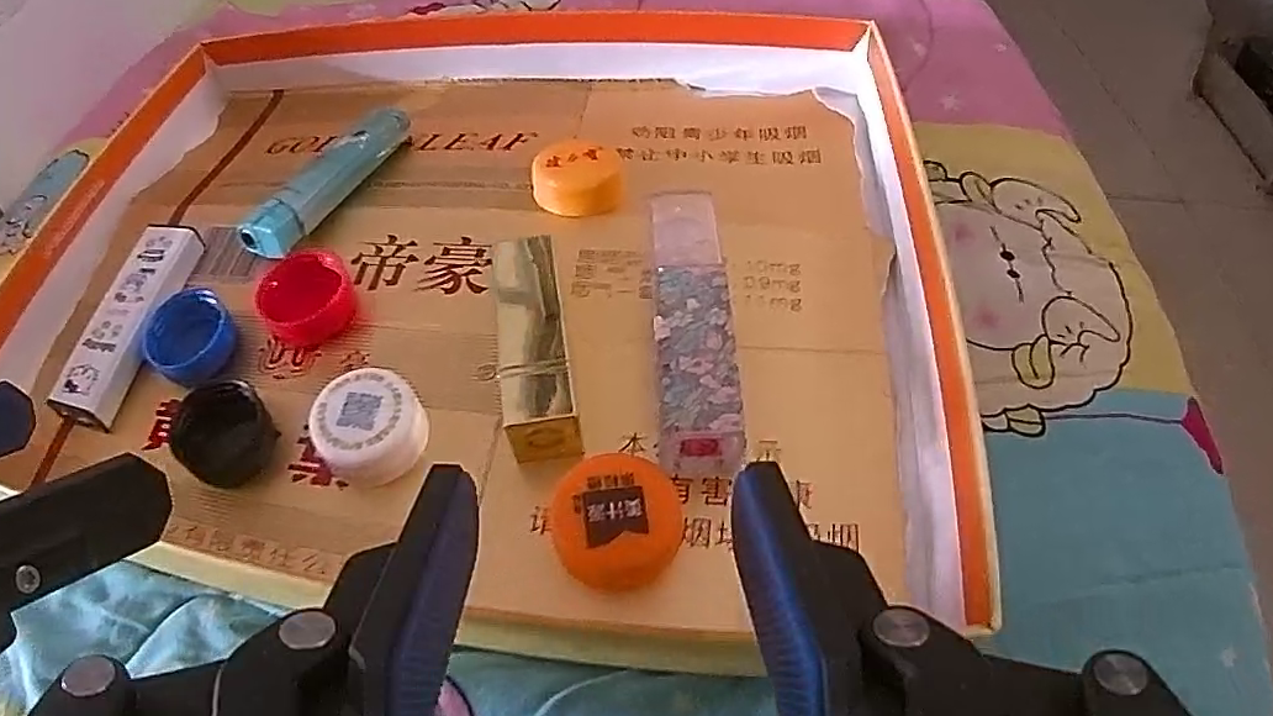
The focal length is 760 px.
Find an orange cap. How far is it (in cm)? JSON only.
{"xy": [614, 507], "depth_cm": 15.9}
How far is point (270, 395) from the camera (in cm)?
20.0
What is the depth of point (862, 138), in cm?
25.7
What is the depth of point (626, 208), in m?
0.24
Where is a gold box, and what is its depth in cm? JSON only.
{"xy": [532, 358], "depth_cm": 18.1}
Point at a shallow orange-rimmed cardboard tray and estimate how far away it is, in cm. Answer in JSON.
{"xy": [772, 112], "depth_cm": 27.3}
